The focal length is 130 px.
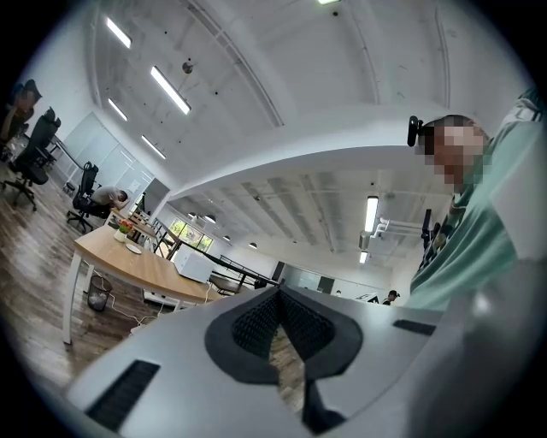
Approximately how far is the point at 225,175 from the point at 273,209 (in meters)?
3.71

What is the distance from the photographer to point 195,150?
12.798 feet

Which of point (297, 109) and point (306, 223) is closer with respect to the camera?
point (297, 109)

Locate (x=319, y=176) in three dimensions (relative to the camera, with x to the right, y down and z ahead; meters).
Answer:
(1.024, -1.007, 2.801)

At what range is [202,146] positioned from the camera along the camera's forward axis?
3627 mm

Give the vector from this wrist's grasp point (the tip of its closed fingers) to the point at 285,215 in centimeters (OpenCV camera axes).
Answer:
(46.7, -27.2, 535.4)

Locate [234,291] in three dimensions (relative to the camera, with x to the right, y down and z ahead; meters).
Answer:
(-0.562, 0.996, 1.632)

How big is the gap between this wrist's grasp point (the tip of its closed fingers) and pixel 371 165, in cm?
117.0

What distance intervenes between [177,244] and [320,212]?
3524 mm

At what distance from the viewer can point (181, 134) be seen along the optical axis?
3.39m

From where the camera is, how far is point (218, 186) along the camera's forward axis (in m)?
2.27

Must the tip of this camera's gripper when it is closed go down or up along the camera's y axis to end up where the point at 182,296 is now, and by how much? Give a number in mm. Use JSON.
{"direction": "down", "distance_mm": 479}

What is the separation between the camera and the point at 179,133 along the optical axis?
3.37m

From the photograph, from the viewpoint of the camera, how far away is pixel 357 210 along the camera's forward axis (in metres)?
3.13

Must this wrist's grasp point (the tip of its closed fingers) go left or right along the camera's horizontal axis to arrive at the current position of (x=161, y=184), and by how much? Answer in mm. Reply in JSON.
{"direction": "left", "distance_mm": 4966}

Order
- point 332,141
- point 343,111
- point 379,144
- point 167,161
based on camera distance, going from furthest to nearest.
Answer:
point 167,161, point 343,111, point 332,141, point 379,144

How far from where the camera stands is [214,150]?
3597 mm

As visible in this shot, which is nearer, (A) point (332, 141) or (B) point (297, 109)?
(A) point (332, 141)

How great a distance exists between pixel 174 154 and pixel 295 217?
5884mm

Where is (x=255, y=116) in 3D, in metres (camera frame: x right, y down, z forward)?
(-0.407, -2.153, 2.243)

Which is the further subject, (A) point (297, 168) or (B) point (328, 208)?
(B) point (328, 208)

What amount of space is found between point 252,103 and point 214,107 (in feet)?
3.50

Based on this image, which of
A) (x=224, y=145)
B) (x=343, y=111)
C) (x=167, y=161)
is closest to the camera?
(x=343, y=111)

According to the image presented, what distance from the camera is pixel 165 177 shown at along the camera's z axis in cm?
448.3

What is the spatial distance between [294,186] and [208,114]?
3035 mm

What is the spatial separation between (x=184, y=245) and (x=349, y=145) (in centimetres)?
196.2

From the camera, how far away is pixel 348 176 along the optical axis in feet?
8.00
